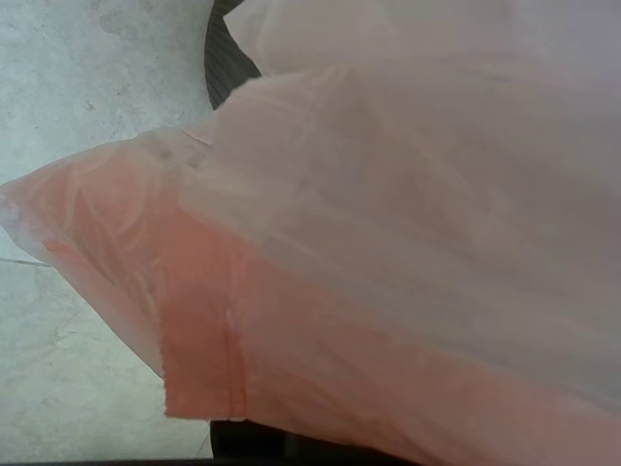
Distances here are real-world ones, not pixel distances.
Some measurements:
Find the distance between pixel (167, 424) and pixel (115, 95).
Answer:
It's about 39.7 cm.
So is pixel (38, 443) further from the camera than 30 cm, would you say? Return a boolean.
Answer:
True
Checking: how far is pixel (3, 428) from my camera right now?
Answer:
39.3 cm or so.
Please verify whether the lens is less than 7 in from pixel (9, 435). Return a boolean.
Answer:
False
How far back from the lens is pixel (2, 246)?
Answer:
I'd say 30.8 cm.
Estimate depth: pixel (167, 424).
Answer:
Depth: 50.1 cm.
